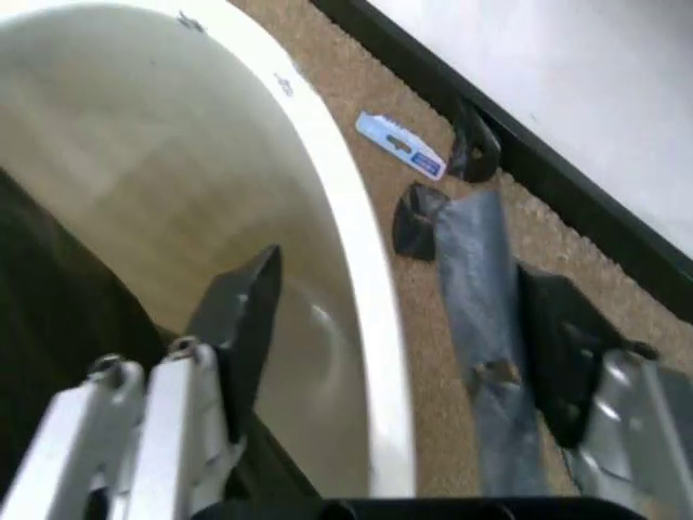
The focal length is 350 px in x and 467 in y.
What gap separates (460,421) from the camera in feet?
1.074

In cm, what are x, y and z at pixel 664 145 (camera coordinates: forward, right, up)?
(23.0, 21.2, 5.7)

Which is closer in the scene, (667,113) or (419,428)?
(667,113)

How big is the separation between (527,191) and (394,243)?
137 mm

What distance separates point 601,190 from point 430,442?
22.3cm

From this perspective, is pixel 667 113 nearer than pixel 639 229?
Yes

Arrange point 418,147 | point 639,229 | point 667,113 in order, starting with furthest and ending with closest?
point 418,147 → point 639,229 → point 667,113

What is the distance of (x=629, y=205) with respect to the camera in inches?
11.20

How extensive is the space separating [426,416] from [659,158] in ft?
0.767

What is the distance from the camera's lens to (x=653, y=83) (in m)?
0.210

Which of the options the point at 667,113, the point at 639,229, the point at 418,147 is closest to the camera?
the point at 667,113

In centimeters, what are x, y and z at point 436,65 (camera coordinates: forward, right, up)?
(34.9, 9.3, 14.6)

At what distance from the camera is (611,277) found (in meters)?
0.325

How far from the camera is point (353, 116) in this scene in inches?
16.07

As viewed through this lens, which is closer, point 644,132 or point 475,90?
point 644,132

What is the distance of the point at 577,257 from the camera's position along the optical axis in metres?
0.333

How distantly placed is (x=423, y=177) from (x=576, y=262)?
159mm

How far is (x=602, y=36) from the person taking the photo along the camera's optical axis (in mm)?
215

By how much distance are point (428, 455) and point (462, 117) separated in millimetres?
245

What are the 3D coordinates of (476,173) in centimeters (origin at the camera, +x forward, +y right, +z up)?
(35.1, 13.4, 6.6)

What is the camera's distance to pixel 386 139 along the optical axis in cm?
39.2

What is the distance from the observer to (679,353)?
1.007ft

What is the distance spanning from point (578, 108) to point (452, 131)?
13.1 centimetres
